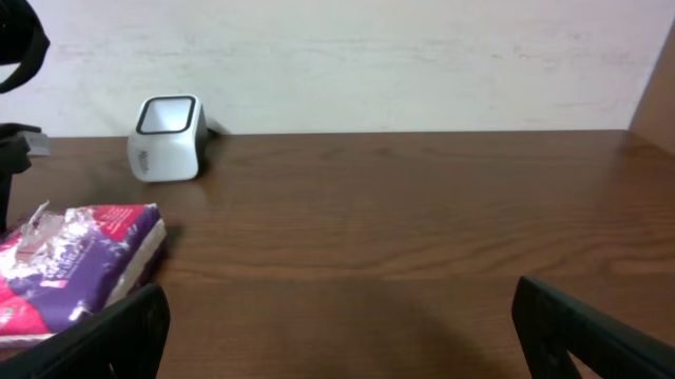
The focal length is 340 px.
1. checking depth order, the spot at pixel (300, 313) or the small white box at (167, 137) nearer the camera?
Pretty sure it's the spot at pixel (300, 313).
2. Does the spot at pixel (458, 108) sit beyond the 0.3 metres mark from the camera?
yes
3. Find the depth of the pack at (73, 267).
Approximately 25.3 centimetres.
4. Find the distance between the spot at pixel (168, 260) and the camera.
The spot at pixel (168, 260) sits about 34.3 centimetres away.
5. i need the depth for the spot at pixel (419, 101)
Depth: 58.9 centimetres.
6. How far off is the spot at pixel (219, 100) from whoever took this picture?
Approximately 58.3 centimetres.
